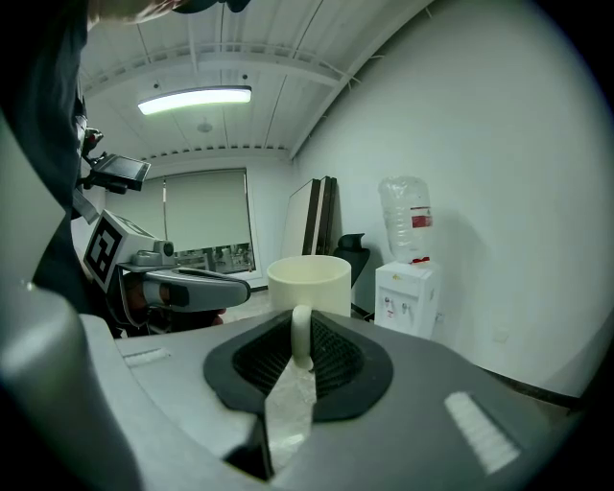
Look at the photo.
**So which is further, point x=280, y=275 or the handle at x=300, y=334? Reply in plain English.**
I'd go with point x=280, y=275.

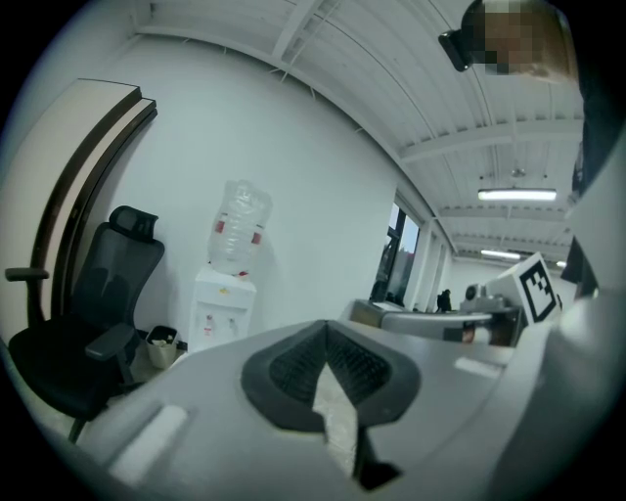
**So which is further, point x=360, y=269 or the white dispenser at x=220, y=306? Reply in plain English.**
I'd go with point x=360, y=269.

